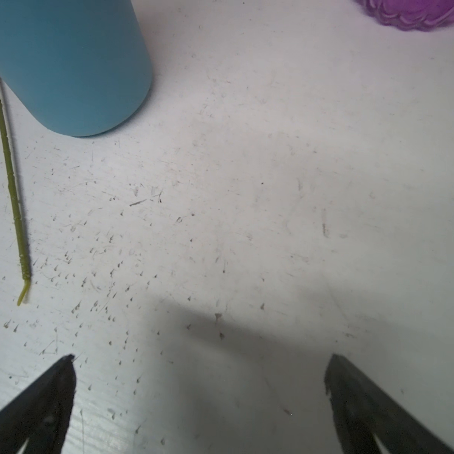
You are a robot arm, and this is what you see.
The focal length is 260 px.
fingertip aim correction toward the blue vase seen at column 66, row 52 ... 0.073 m left, 0.103 m up
